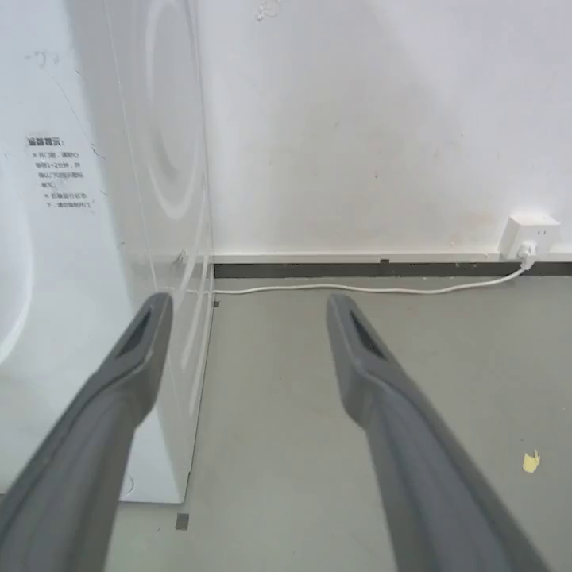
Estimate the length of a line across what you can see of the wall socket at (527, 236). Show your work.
Physical size ~ 11.2 cm
Edge pixels: (502, 236), (558, 236)
Size in pixels = 558 - 502 = 56 px
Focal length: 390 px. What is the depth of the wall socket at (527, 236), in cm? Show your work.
Depth = focal length * physical size / size in pixels = 390 * 11.2 / 56 = 78.0 cm
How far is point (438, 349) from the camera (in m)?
0.731
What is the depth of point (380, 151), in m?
0.748
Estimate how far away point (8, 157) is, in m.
0.239
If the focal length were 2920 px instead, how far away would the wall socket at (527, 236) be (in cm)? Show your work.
Depth = focal length * physical size / size in pixels = 2920 * 11.2 / 56 = 584.0 cm
